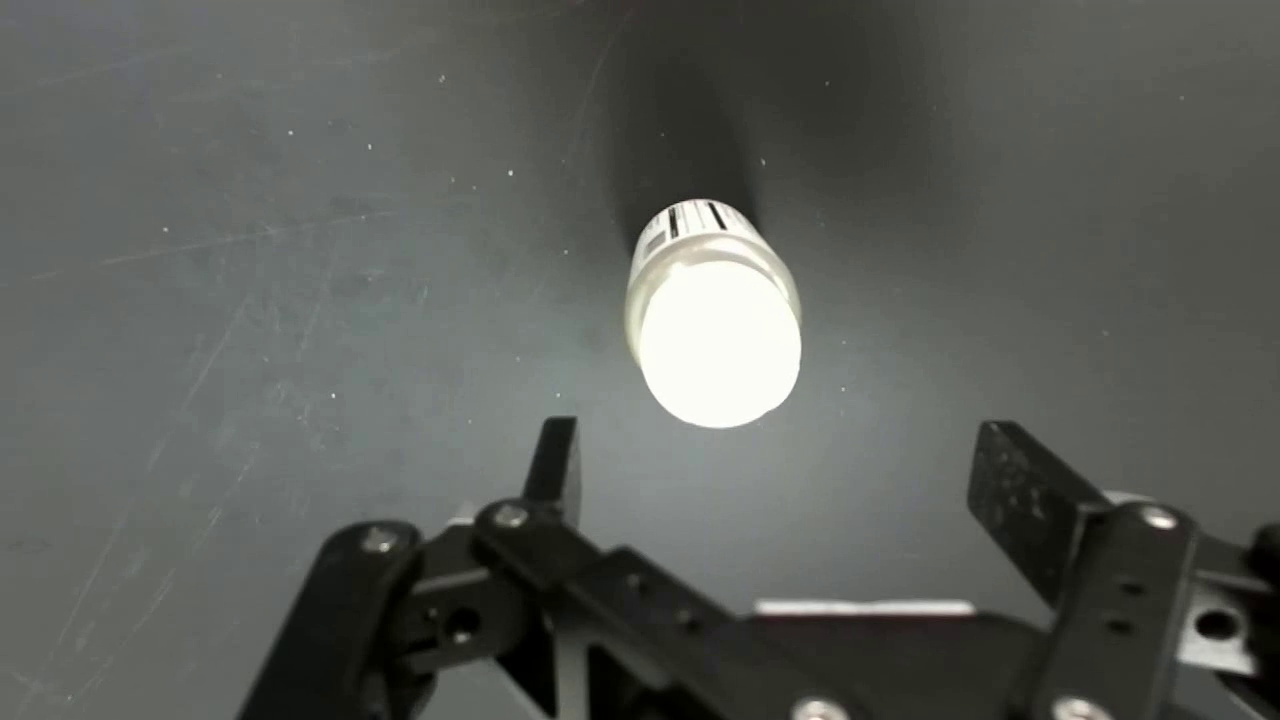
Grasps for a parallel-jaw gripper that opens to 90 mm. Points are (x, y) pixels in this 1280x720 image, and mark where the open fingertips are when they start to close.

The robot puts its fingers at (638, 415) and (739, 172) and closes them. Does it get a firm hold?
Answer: Yes

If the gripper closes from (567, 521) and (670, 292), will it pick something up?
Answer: No

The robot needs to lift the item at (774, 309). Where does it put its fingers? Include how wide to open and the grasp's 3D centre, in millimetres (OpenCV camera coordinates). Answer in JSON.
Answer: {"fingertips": [[588, 341], [834, 276]], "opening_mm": 72, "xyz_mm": [18, -15, 208]}

